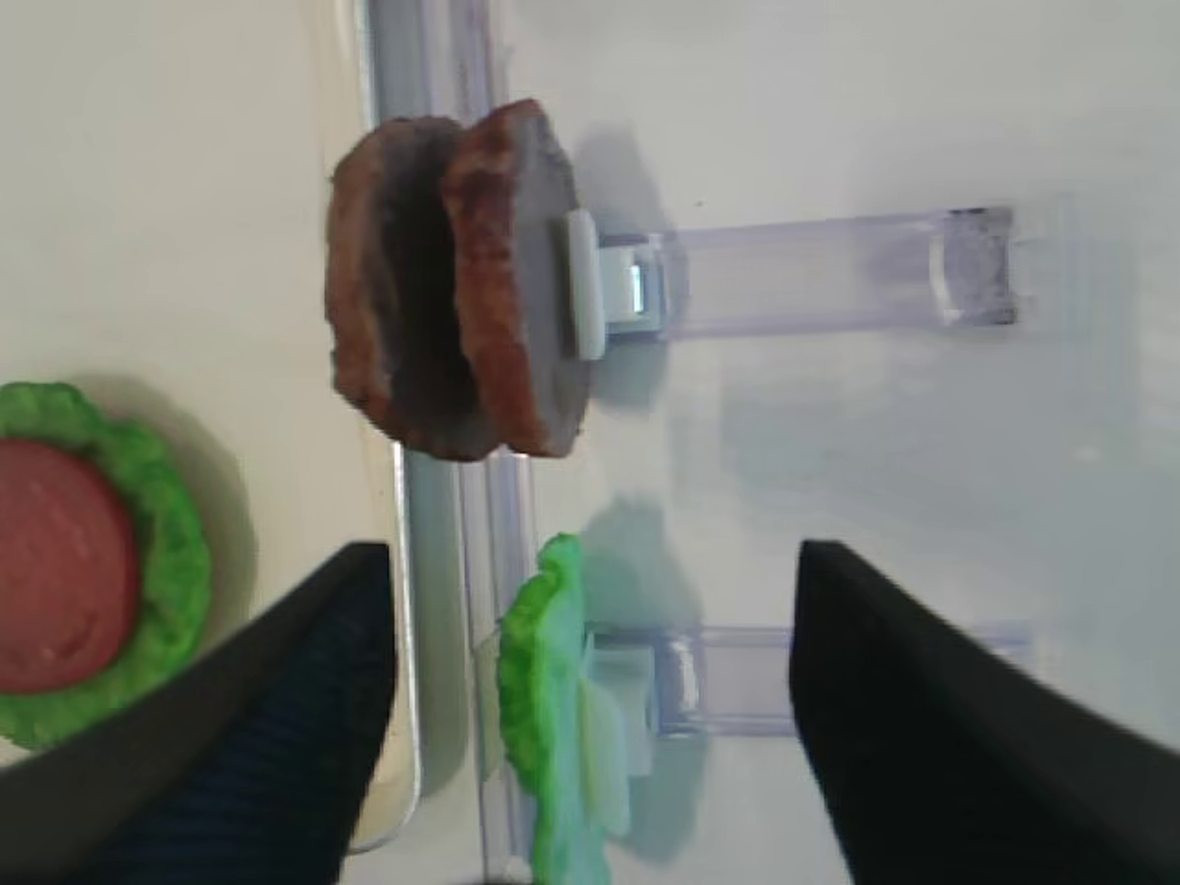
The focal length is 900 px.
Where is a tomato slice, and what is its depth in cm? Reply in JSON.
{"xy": [67, 535], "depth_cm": 28.4}
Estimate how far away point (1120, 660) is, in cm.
26.5
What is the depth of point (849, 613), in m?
0.098
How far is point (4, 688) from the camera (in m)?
0.293
